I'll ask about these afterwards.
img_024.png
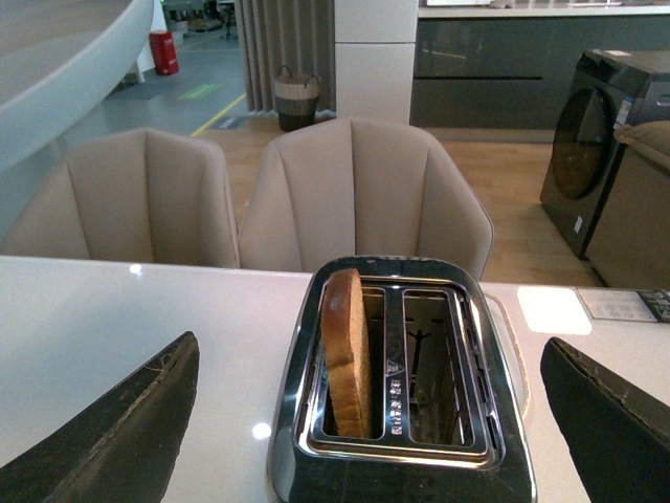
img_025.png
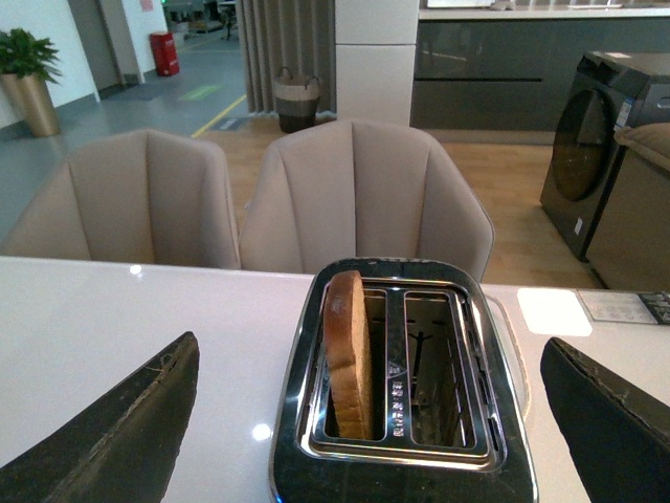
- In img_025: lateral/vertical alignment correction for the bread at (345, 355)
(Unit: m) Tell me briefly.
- Jog 0.002 m left and 0.109 m down.
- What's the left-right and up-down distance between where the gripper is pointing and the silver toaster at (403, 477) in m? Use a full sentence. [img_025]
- Move 0.029 m right and 0.143 m down to align with the silver toaster at (403, 477).
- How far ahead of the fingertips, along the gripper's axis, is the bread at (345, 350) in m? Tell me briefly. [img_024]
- Roughly 0.114 m.
